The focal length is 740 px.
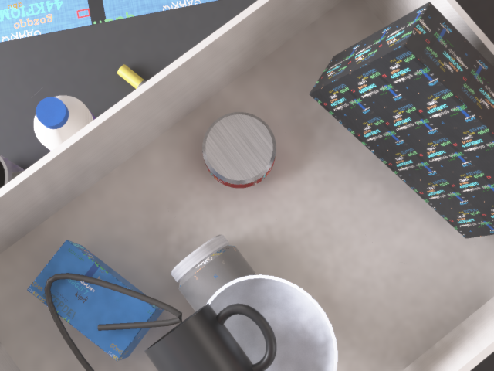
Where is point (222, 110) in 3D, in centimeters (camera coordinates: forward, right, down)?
(88.5, -2.9, -9.0)

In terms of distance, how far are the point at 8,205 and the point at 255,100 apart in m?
0.316

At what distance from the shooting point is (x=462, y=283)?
33.45 inches

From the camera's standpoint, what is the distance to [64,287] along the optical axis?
779 millimetres

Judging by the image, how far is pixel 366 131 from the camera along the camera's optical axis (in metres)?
0.774

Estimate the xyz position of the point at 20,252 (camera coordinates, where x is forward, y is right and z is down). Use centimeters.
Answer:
(85.9, -26.4, 7.8)

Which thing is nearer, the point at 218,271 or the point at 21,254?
the point at 218,271

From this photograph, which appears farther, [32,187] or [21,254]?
[21,254]

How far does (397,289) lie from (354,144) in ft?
0.577

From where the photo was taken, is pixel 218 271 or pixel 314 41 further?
pixel 314 41

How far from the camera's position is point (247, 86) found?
2.921ft

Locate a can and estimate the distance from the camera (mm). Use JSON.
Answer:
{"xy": [239, 150], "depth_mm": 841}

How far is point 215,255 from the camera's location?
78.4 cm

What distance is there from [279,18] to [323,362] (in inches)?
14.39

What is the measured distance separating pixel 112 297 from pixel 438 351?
0.354m

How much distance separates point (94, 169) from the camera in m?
0.823

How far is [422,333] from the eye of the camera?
84.1 centimetres

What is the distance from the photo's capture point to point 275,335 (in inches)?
29.56
